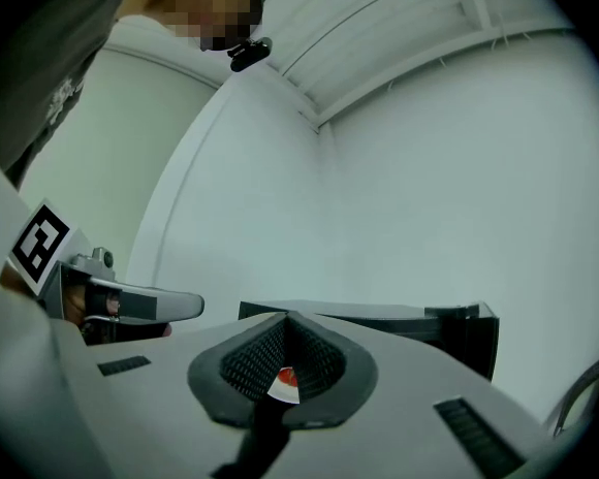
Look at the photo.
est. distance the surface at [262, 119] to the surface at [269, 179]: 55.4cm
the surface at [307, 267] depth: 98.6cm
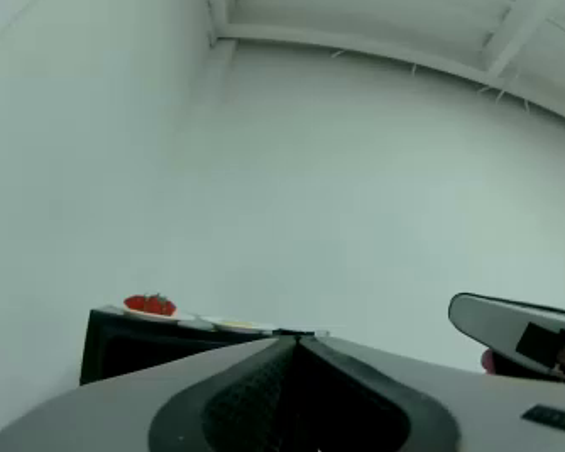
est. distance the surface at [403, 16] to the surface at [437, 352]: 204.4cm
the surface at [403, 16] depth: 128.1cm
